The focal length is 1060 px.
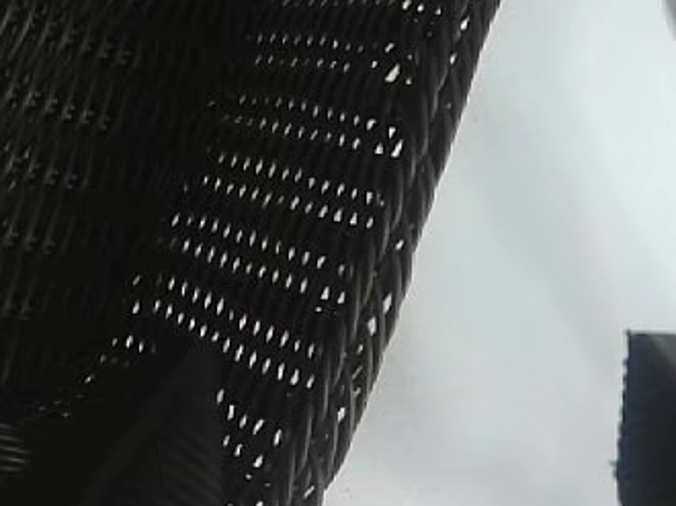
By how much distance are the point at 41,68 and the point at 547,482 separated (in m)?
0.28

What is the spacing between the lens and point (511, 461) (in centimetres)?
46.7

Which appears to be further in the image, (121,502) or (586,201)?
(586,201)

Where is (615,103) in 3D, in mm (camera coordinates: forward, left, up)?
(469, -126, 68)

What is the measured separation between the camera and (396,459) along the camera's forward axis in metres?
0.43

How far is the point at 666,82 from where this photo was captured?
19.07 inches

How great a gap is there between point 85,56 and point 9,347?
9.3 cm

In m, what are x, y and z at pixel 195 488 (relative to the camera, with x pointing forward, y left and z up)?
(0.096, 0.012, -0.020)

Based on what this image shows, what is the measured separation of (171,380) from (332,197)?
0.20m

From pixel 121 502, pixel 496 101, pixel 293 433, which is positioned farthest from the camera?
pixel 496 101

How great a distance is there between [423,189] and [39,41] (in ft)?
0.43

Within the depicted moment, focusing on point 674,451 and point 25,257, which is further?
point 25,257

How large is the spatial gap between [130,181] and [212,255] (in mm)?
39

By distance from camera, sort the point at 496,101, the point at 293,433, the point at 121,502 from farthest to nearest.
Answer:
the point at 496,101 → the point at 293,433 → the point at 121,502

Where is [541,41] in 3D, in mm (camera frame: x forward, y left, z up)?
(443, -87, 90)

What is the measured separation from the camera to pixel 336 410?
0.28 metres

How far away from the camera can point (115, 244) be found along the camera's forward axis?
35.1 centimetres

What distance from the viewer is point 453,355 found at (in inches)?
17.42

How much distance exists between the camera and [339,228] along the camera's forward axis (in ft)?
0.97

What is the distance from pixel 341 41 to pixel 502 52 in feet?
0.43

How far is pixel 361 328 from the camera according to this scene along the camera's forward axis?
28.4cm

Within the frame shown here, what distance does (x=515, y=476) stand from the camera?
18.47 inches

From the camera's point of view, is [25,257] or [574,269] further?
[574,269]
